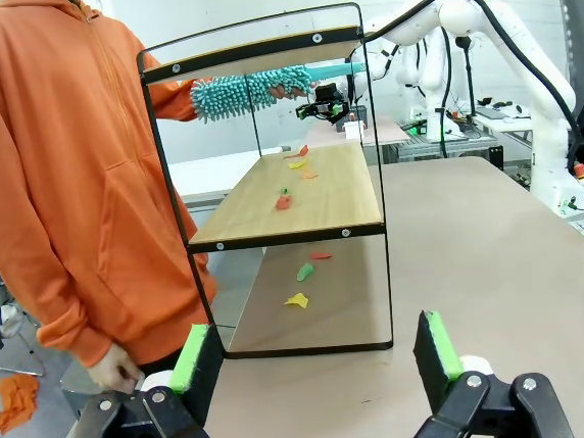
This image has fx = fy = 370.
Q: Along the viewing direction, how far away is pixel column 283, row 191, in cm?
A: I'd estimate 48.0 cm.
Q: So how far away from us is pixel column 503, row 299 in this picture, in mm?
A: Somewhere near 434 mm.
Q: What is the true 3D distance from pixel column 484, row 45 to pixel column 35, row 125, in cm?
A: Around 395.5 cm.
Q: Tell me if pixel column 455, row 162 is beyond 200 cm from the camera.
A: No.
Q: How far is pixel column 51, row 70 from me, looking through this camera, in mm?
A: Approximately 378 mm.
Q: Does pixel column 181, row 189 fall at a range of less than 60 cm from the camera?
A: No.
